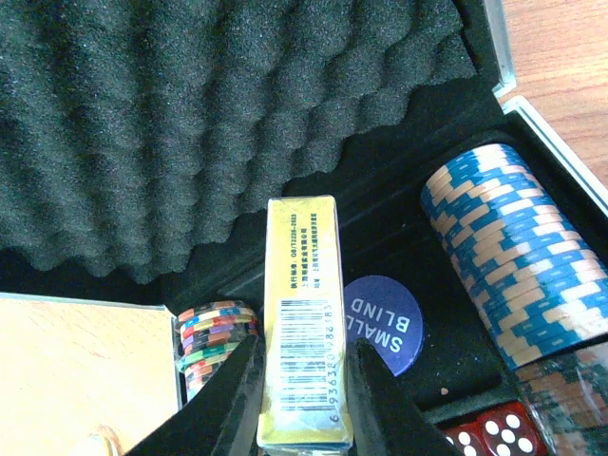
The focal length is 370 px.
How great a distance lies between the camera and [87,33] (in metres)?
0.09

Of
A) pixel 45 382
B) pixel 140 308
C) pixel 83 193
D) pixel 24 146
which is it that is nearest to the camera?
pixel 24 146

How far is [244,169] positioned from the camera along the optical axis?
0.499 ft

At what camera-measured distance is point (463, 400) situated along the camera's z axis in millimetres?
132

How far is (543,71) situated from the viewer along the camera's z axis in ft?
0.55

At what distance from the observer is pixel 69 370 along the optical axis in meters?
0.32

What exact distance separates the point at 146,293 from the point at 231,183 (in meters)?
0.09

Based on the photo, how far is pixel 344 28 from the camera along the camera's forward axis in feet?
0.36

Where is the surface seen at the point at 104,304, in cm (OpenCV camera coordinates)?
(-9.9, 3.9, 18.4)

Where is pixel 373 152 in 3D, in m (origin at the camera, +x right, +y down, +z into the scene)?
(0.029, -0.031, 0.155)

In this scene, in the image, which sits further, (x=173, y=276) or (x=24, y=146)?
(x=173, y=276)

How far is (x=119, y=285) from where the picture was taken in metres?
0.19

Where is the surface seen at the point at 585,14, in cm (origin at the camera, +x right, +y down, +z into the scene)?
(12.6, -9.5, 16.5)

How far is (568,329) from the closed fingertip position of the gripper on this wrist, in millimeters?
70

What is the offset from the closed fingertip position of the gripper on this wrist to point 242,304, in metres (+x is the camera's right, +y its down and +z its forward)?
(-0.032, 0.007, 0.091)

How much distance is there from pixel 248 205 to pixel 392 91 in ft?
0.26

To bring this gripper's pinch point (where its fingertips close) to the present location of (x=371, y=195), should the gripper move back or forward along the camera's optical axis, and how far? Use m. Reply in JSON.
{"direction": "forward", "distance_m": 0.059}

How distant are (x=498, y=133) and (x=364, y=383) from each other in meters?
0.11

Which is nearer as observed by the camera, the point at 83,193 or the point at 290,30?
the point at 290,30

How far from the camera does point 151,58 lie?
0.334ft

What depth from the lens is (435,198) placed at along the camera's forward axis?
0.446ft

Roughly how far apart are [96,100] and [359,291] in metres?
0.13

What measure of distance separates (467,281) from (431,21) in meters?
0.09

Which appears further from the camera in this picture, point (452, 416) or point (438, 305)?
point (438, 305)

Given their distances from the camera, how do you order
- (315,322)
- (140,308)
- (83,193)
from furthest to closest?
(140,308), (83,193), (315,322)

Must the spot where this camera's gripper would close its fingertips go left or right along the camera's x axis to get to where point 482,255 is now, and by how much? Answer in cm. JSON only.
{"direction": "right", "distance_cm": 5.6}

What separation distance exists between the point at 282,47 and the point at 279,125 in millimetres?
32
